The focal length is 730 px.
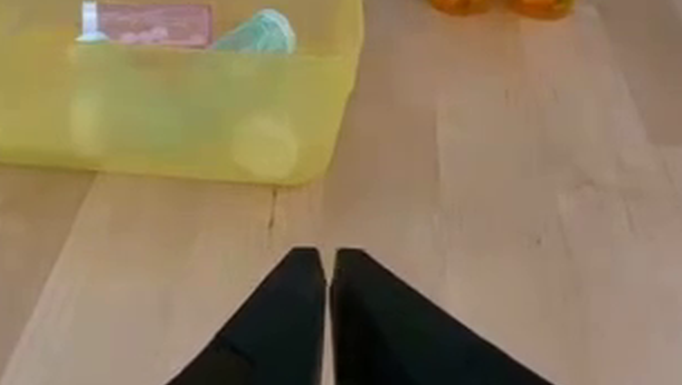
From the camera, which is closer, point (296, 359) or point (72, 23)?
point (296, 359)

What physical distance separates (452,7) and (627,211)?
0.163 metres

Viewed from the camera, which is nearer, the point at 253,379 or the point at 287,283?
the point at 253,379

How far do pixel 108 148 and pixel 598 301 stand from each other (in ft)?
0.642

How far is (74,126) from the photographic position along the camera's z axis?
27.5cm

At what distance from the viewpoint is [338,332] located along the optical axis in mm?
93

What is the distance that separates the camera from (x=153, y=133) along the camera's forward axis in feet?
0.910

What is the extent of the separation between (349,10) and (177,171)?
10.0cm

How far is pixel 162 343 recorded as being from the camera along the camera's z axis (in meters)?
0.242

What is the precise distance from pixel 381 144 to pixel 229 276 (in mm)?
102

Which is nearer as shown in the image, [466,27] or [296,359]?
[296,359]

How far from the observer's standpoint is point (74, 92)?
0.262m

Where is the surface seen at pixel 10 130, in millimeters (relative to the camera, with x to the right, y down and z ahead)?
(-134, -25, 278)

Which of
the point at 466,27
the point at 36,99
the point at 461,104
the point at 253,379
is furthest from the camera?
the point at 466,27

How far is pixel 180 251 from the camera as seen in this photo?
0.272m

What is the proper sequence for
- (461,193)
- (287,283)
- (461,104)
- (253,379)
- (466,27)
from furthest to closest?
1. (466,27)
2. (461,104)
3. (461,193)
4. (287,283)
5. (253,379)

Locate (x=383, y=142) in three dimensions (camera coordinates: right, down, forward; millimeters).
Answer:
(18, -23, 332)

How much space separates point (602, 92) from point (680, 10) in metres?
0.117

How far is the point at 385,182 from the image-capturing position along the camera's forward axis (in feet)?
1.023

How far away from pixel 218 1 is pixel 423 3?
0.128 meters

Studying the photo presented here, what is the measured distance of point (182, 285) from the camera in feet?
0.855

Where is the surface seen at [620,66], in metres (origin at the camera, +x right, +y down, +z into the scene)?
(0.145, -0.067, 0.397)

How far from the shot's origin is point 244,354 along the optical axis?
7.0 centimetres
